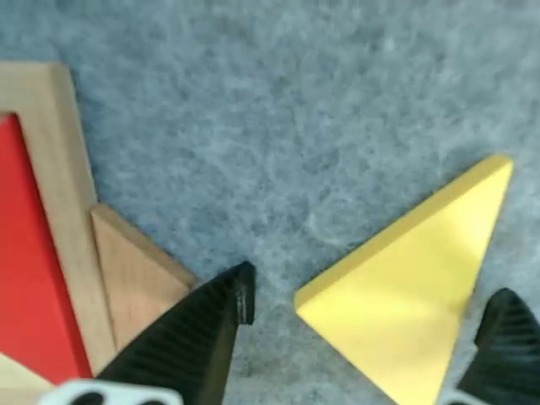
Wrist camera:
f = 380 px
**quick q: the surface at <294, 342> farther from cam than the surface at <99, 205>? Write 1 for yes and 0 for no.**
1

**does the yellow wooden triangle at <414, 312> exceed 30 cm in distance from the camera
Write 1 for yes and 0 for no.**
0

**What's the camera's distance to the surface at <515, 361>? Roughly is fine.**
About 8 cm.

